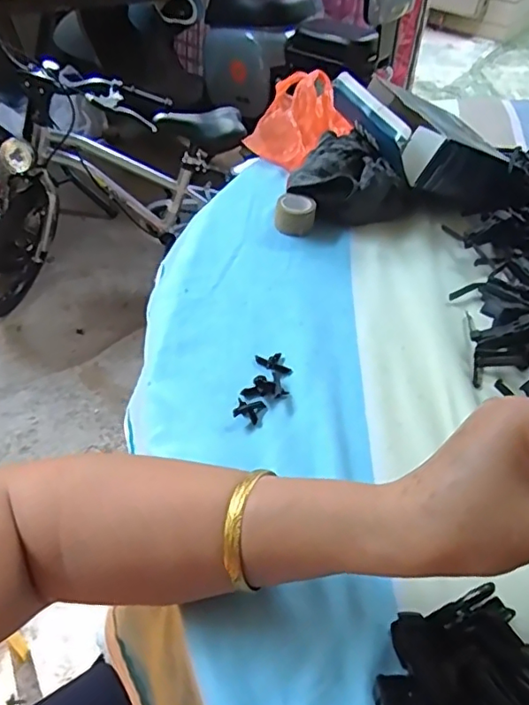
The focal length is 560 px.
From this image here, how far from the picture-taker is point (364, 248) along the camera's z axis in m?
0.530

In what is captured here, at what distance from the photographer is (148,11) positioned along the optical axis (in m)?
2.239

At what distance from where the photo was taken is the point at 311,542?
24.2 cm

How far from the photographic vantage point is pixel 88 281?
1863 mm

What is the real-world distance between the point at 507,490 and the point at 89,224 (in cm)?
208.7

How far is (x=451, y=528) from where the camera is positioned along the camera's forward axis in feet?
0.717

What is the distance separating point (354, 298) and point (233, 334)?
11.2 cm

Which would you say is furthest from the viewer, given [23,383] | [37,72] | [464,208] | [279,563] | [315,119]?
[23,383]

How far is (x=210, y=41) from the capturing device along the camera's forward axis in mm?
2110

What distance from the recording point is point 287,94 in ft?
2.251

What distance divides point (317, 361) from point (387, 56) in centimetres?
170.5

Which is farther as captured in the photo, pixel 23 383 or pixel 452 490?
pixel 23 383

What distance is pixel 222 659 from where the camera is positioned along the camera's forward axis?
272mm

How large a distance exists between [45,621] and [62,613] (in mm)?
32

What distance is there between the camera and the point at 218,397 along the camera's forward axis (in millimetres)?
385

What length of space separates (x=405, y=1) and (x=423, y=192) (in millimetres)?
1528

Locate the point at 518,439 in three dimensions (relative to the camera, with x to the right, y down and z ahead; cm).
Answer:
(9.9, 3.4, 21.8)

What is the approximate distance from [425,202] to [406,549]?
0.424 meters

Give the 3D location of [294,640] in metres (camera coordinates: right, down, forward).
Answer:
(0.015, 0.142, 0.278)

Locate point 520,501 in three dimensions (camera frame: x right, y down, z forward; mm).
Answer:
(97, 56, 212)

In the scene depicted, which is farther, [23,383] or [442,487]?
[23,383]

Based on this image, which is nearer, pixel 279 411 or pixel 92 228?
pixel 279 411

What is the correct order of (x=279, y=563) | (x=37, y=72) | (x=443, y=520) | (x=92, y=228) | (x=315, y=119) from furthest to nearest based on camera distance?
1. (x=92, y=228)
2. (x=37, y=72)
3. (x=315, y=119)
4. (x=279, y=563)
5. (x=443, y=520)
